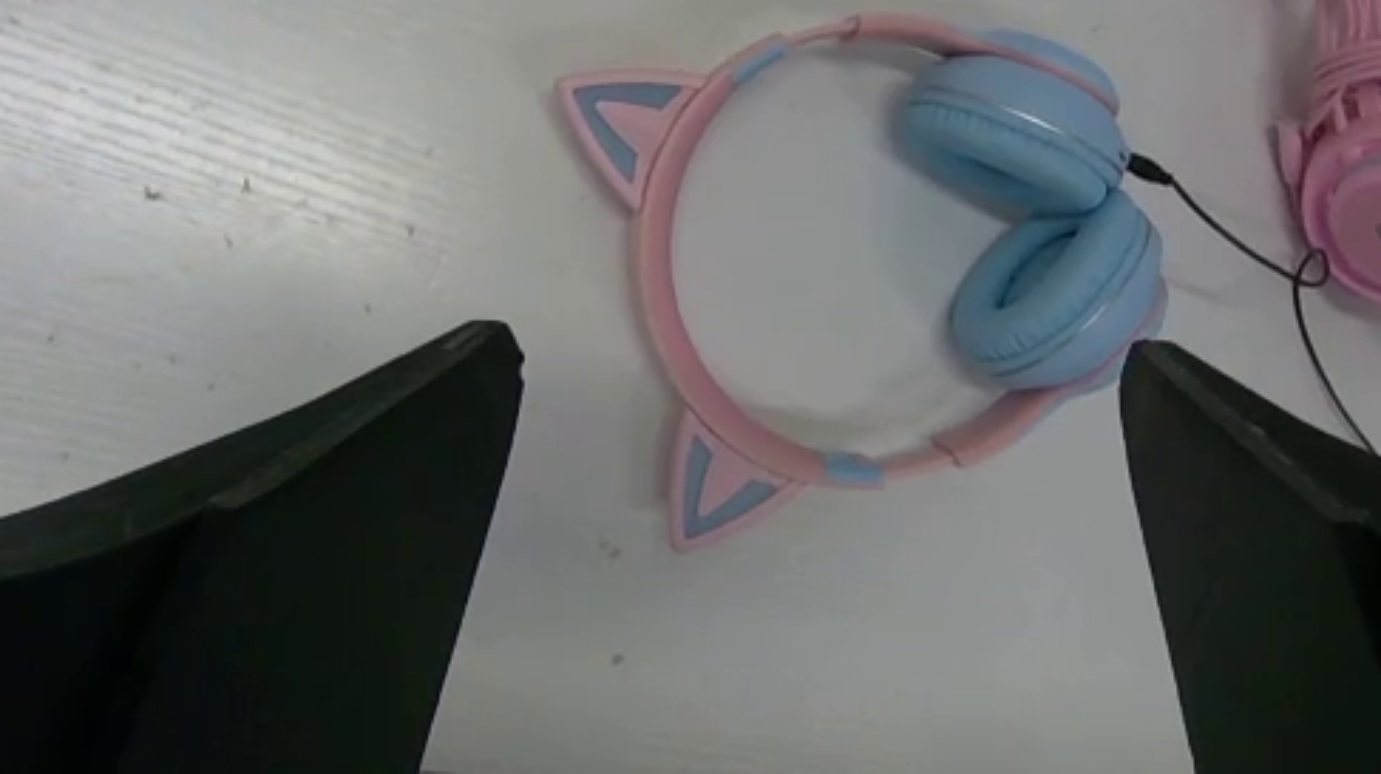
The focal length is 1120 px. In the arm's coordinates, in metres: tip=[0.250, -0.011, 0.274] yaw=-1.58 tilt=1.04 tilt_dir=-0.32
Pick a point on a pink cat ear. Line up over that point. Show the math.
Pink cat ear: pixel (724, 489)
Going straight down, the gripper lands at: (489, 325)
Error right in the picture ≈ 0.081 m
Error up in the picture ≈ -0.058 m
Picture right, in the arm's axes = (cos(yaw), sin(yaw)) = (cos(-1.58), sin(-1.58)) = (-0.009, -1.000)
Picture up, in the arm's axes = (-sin(yaw), cos(yaw)) = (1.000, -0.009)
Move = error right × picture right + error up × picture up = 0.081 × (-0.009, -1.000) + (-0.058) × (1.000, -0.009) = (-0.059, -0.080) m
New position = tip + move = (0.250, -0.011) + (-0.059, -0.080) = (0.191, -0.091) m
Length of the move = √((-0.059)² + (-0.080)²) = 0.099 m
Already lined up (within 0.02 m)? 0.099 ≥ 0.02, so no
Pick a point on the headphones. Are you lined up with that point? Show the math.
Headphones: pixel (1008, 120)
Going straight down, the gripper lands at: (489, 325)
Error right in the picture ≈ 0.167 m
Error up in the picture ≈ 0.076 m
Picture right, in the arm's axes = (cos(yaw), sin(yaw)) = (cos(-1.58), sin(-1.58)) = (-0.009, -1.000)
Picture up, in the arm's axes = (-sin(yaw), cos(yaw)) = (1.000, -0.009)
Move = error right × picture right + error up × picture up = 0.167 × (-0.009, -1.000) + 0.076 × (1.000, -0.009) = (0.074, -0.168) m
New position = tip + move = (0.250, -0.011) + (0.074, -0.168) = (0.324, -0.179) m
Length of the move = √(0.074² + (-0.168)²) = 0.184 m
Lined up (within 0.02 m)? 0.184 ≥ 0.02, so no
